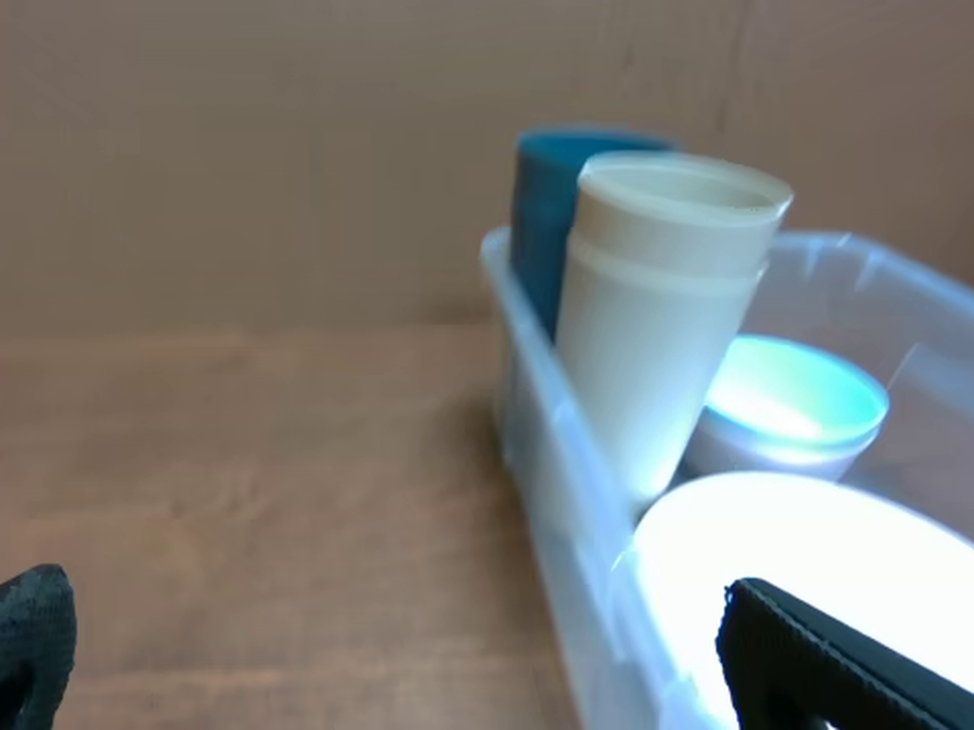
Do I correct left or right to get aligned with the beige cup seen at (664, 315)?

right

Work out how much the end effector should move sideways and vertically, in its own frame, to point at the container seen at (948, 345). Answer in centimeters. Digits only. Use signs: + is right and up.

[32.5, -8.7]

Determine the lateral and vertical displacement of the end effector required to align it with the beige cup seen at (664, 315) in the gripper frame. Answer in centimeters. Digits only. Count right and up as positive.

[11.7, -3.6]

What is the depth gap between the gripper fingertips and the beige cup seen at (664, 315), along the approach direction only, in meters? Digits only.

0.203

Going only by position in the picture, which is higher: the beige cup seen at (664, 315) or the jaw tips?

the beige cup seen at (664, 315)

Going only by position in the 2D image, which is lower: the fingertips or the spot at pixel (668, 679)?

the spot at pixel (668, 679)

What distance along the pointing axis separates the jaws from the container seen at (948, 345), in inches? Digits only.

11.2

